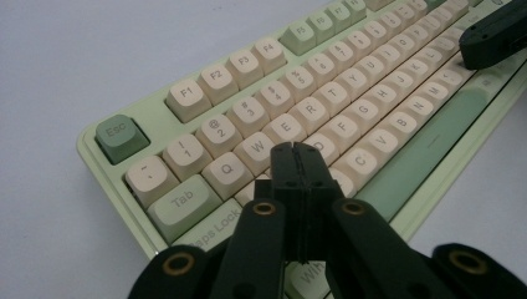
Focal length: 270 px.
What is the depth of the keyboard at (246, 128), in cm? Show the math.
True span: about 24.7 cm
Endpoints: (77, 141), (507, 109)
Apparent span = sqrt((507 - 77)^2 + (141 - 109)^2) = 431 px
Distance = focal length * true span / apparent span = 270 * 24.7 / 431 = 15.5 cm
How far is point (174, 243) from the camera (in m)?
0.11
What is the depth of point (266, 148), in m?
0.13
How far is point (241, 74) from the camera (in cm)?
15.0
